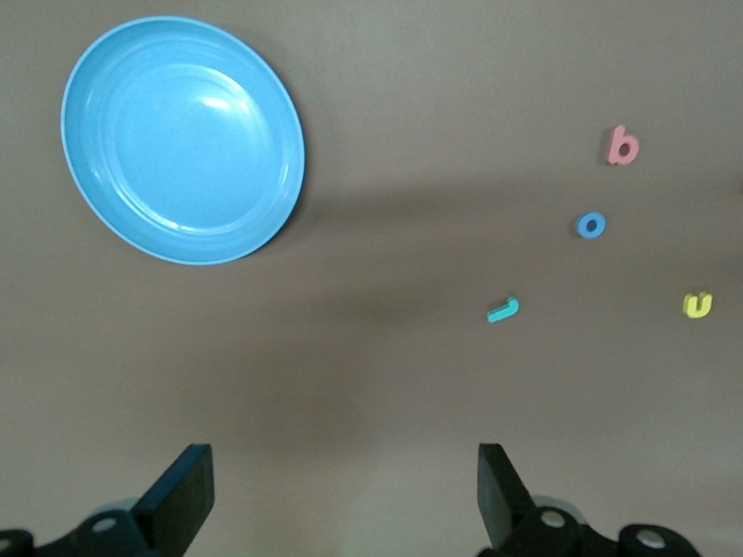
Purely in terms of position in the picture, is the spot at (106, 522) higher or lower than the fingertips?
lower

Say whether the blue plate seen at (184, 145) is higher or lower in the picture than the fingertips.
higher

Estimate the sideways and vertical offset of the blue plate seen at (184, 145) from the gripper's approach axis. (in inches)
left: 6.1 in, up: 6.3 in

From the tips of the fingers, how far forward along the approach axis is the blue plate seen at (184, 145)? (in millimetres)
236 mm

